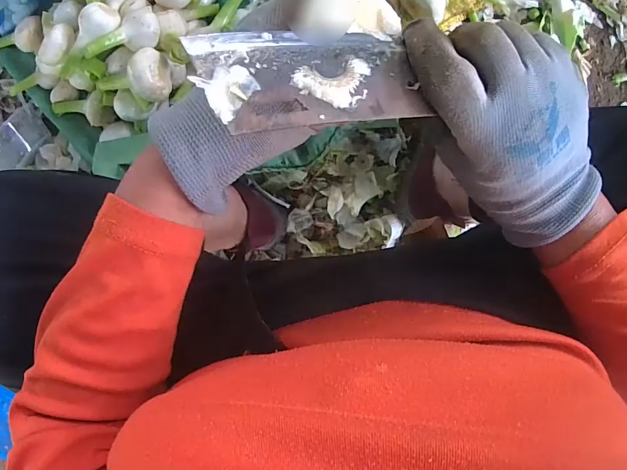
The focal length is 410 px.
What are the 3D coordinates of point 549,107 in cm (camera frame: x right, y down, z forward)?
(10.5, -5.7, 15.4)

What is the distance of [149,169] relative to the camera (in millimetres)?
189

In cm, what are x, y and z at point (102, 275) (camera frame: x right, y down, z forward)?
(-10.8, 2.0, 19.0)

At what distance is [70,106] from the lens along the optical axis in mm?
516

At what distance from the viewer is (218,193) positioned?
197 mm

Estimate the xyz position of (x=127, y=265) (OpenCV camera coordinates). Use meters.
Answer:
(-0.093, 0.015, 0.191)

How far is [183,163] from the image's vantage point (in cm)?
17.9

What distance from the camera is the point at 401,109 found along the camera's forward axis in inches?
6.27

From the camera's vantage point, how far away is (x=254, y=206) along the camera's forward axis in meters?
0.534

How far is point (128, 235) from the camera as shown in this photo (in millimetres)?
187

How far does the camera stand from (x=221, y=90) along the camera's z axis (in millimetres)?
131

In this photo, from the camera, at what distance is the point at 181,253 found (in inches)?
8.51
